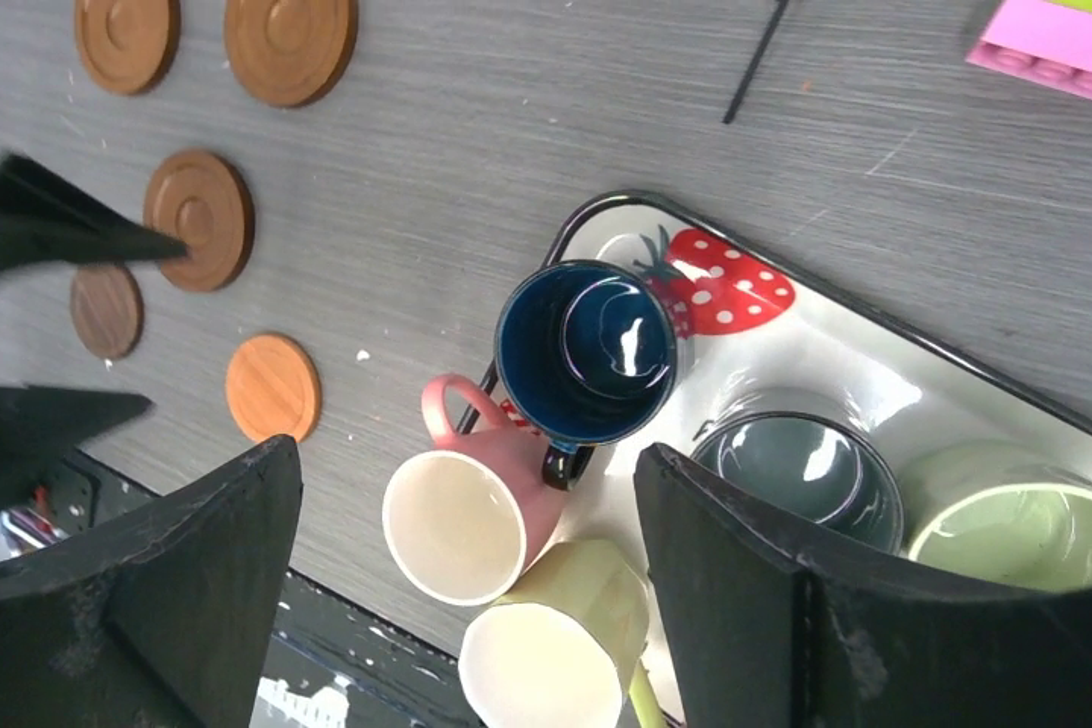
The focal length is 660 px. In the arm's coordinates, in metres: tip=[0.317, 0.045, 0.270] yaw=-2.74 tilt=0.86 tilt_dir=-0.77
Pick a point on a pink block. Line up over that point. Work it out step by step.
Pink block: at (1060, 37)
Where the gripper would land: (652, 362)
Error right in the picture ~ 0.166 m
Error up in the picture ~ 0.142 m
Picture right, in the arm's axes = (cos(yaw), sin(yaw)) = (cos(-2.74), sin(-2.74)) = (-0.920, -0.391)
Picture up, in the arm's axes = (-sin(yaw), cos(yaw)) = (0.391, -0.920)
Move = error right * picture right + error up * picture up = 0.166 * (-0.920, -0.391) + 0.142 * (0.391, -0.920) = (-0.097, -0.196) m
New position = tip + move = (0.317, 0.045) + (-0.097, -0.196) = (0.220, -0.151) m
Length of the move = sqrt((-0.097)**2 + (-0.196)**2) = 0.219 m
Lined up to begin with (within 0.02 m)? 0.219 >= 0.02, so no
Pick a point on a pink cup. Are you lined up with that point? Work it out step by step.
Pink cup: at (467, 517)
Where the gripper would land: (652, 362)
Error right in the picture ~ -0.080 m
Error up in the picture ~ -0.079 m
Picture right, in the arm's axes = (cos(yaw), sin(yaw)) = (cos(-2.74), sin(-2.74)) = (-0.920, -0.391)
Picture up, in the arm's axes = (-sin(yaw), cos(yaw)) = (0.391, -0.920)
Move = error right * picture right + error up * picture up = -0.080 * (-0.920, -0.391) + (-0.079) * (0.391, -0.920) = (0.043, 0.104) m
New position = tip + move = (0.317, 0.045) + (0.043, 0.104) = (0.360, 0.149) m
Length of the move = sqrt(0.043**2 + 0.104**2) = 0.113 m
Lined up (within 0.02 m)? 0.113 >= 0.02, so no
